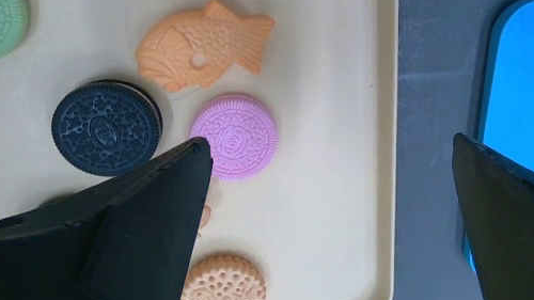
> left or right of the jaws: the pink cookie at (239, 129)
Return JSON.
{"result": "left"}
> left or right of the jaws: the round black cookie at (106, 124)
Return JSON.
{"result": "left"}
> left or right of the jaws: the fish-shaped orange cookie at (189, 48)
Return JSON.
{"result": "left"}
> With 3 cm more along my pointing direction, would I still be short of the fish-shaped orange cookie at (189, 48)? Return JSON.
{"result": true}
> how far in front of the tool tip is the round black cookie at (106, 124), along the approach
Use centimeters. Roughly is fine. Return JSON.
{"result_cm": 3}
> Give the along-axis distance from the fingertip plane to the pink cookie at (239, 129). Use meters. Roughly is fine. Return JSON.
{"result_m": 0.04}
